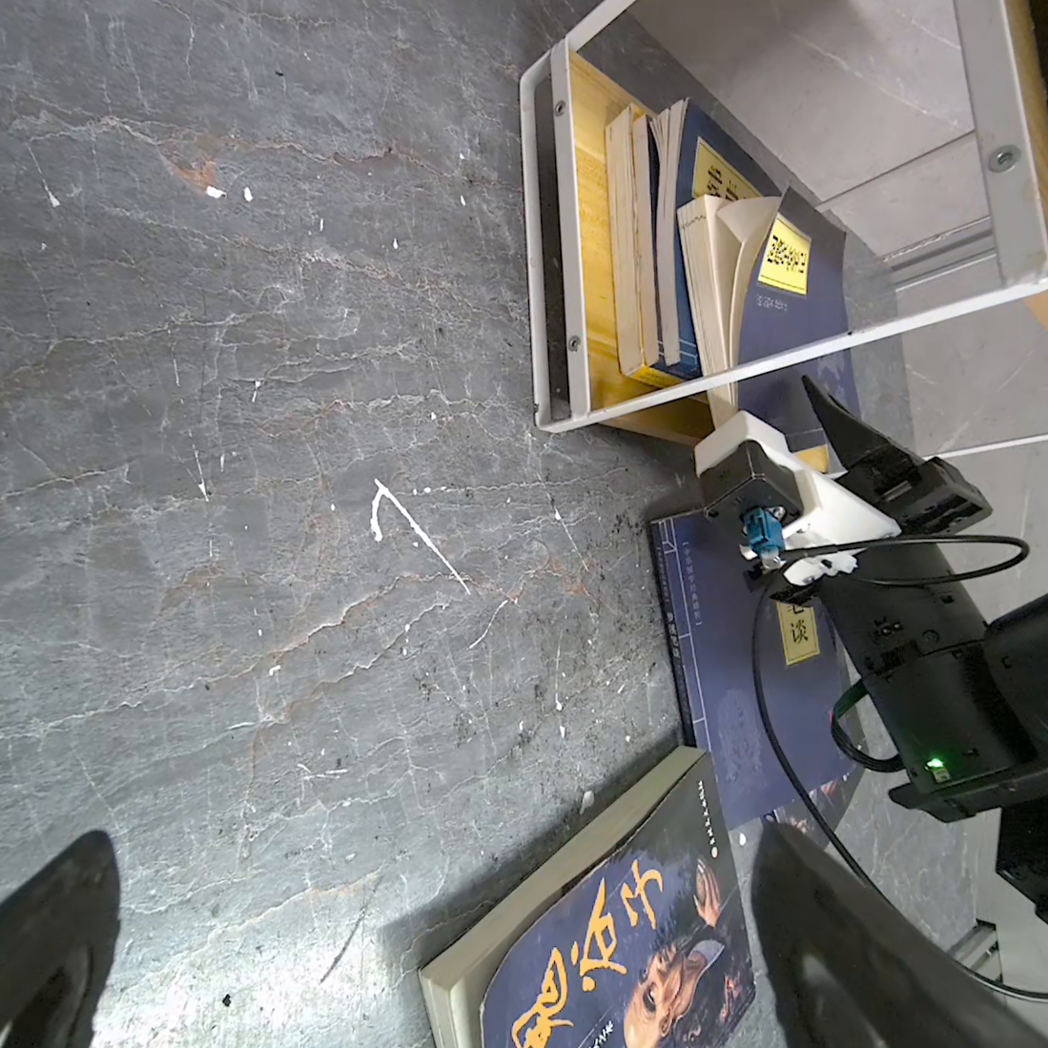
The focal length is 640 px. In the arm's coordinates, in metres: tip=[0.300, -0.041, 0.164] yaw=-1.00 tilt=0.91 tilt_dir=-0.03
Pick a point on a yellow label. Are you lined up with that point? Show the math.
Yellow label: pixel (787, 267)
Going straight down, the gripper lands at: (161, 766)
Error right in the picture ~ 0.311 m
Error up in the picture ~ 0.247 m
Picture right, in the arm's axes = (cos(yaw), sin(yaw)) = (cos(-1.00), sin(-1.00)) = (0.540, -0.841)
Picture up, in the arm's axes = (-sin(yaw), cos(yaw)) = (0.841, 0.540)
Move = error right * picture right + error up * picture up = 0.311 * (0.540, -0.841) + 0.247 * (0.841, 0.540) = (0.376, -0.128) m
New position = tip + move = (0.300, -0.041) + (0.376, -0.128) = (0.676, -0.169) m
Distance to move = sqrt(0.376**2 + (-0.128)**2) = 0.397 m
Lined up (within 0.02 m)? 0.397 >= 0.02, so no
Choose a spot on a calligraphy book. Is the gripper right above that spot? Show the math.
Calligraphy book: pixel (622, 986)
Going straight down, the gripper lands at: (161, 766)
Error right in the picture ~ 0.221 m
Error up in the picture ~ -0.111 m
Picture right, in the arm's axes = (cos(yaw), sin(yaw)) = (cos(-1.00), sin(-1.00)) = (0.540, -0.841)
Picture up, in the arm's axes = (-sin(yaw), cos(yaw)) = (0.841, 0.540)
Move = error right * picture right + error up * picture up = 0.221 * (0.540, -0.841) + (-0.111) * (0.841, 0.540) = (0.026, -0.246) m
New position = tip + move = (0.300, -0.041) + (0.026, -0.246) = (0.326, -0.287) m
Distance to move = sqrt(0.026**2 + (-0.246)**2) = 0.247 m
Lined up (within 0.02 m)? 0.247 >= 0.02, so no
